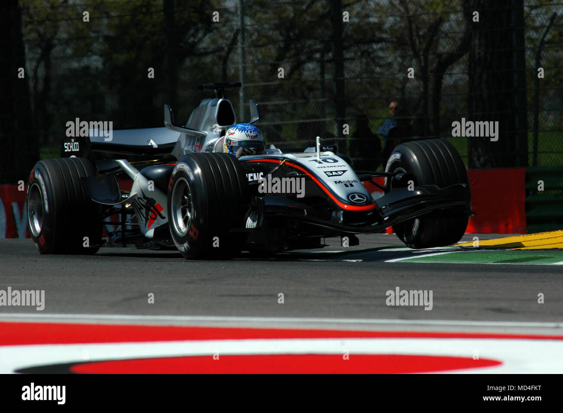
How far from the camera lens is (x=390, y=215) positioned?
7727mm

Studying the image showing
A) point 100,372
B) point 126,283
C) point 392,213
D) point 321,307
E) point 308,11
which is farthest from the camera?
point 308,11

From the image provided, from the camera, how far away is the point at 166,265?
25.0 feet

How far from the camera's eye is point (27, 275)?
7.15 meters

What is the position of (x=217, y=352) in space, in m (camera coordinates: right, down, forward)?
(-0.29, 0.66, 4.07)

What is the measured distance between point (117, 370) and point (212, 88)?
235 inches

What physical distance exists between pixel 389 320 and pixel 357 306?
0.48 m

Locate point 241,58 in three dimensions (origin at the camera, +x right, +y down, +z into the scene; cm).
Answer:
(-57, -210, 1284)

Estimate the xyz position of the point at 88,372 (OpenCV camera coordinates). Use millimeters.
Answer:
(-814, 700, 3807)

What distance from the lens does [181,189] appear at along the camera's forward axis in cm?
818

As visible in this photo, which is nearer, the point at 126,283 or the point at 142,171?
the point at 126,283

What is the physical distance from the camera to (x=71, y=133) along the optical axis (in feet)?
33.8

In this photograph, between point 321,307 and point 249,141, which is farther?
point 249,141

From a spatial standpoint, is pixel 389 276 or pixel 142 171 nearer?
pixel 389 276

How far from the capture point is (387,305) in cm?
530

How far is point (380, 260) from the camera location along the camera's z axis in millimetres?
7949

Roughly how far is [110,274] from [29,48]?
893 cm

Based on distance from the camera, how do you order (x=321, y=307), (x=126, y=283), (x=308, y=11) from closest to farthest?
(x=321, y=307) → (x=126, y=283) → (x=308, y=11)

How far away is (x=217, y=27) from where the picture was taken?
13391 mm

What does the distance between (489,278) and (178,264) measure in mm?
2712

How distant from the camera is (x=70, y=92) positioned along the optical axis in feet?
48.2

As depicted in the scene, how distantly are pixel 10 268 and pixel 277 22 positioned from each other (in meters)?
6.29

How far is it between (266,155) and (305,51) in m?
4.74
